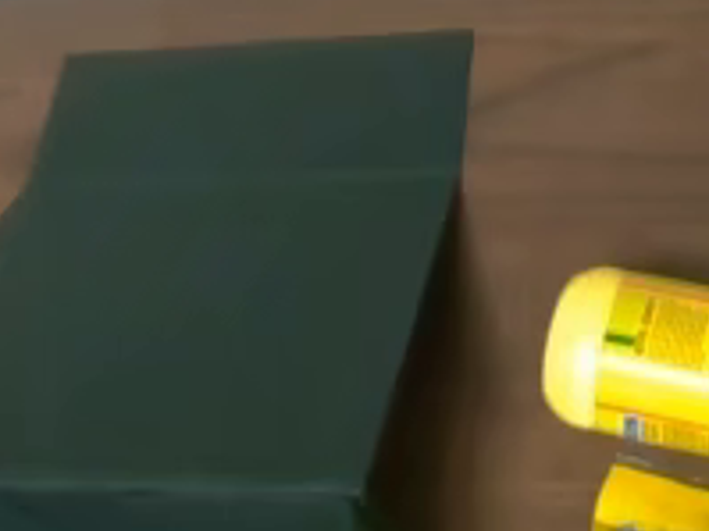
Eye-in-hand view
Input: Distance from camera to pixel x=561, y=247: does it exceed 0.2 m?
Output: yes
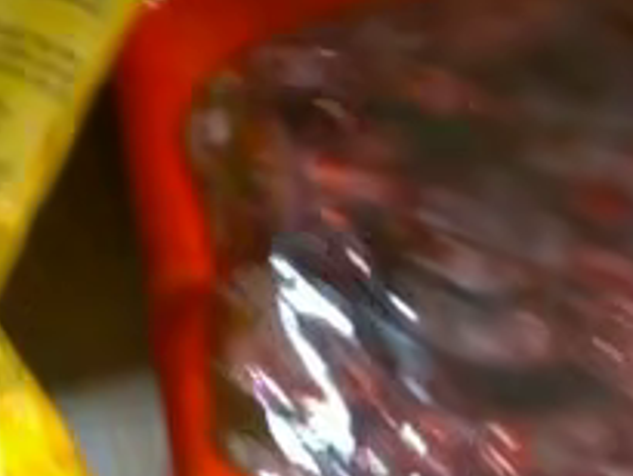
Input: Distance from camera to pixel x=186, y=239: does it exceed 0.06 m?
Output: yes
